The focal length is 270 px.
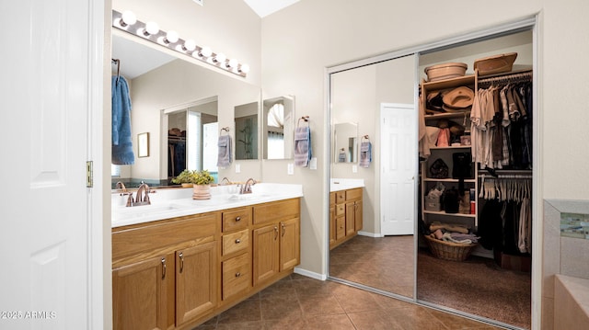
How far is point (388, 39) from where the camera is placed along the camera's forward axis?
7.54 feet

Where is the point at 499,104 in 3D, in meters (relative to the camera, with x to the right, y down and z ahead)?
(2.09, -0.62, 2.73)

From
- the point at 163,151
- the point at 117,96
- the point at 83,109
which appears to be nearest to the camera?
the point at 83,109

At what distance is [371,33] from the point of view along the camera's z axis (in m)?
2.39

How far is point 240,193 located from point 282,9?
2.08 m

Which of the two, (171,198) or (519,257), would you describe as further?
(519,257)

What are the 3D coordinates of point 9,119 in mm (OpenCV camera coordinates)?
(-767, -124, 720)

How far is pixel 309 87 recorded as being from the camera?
2775 mm

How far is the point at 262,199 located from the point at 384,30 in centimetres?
181

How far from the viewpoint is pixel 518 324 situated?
193cm

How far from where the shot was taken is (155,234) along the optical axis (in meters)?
1.56

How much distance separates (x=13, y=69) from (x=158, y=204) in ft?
4.99

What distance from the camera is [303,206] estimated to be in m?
2.82

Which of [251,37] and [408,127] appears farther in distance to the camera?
[251,37]

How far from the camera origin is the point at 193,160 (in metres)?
2.44

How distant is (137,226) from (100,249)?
432 millimetres

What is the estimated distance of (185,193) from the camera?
2.34 meters

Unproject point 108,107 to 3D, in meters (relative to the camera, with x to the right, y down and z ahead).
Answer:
(-0.78, -0.24, 1.12)

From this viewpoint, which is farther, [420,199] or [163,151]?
[420,199]

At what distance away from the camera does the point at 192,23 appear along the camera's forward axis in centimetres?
244

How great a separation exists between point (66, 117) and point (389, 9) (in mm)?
2394

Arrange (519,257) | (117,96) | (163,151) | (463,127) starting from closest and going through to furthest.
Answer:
(117,96) < (163,151) < (519,257) < (463,127)

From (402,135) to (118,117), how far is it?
2.20 metres
